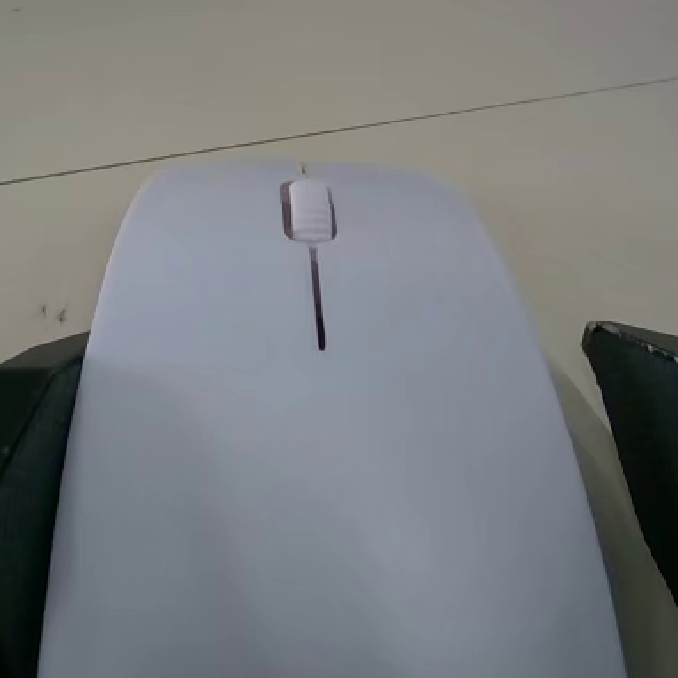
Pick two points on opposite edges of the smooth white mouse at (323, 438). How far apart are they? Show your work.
Actual size ~ 5.6 cm
Opposite edges: (70, 438), (568, 438)
Size in the image = 568 - 70 = 498 px
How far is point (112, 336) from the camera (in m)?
0.086
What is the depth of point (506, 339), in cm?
8.9
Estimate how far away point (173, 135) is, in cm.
15.5
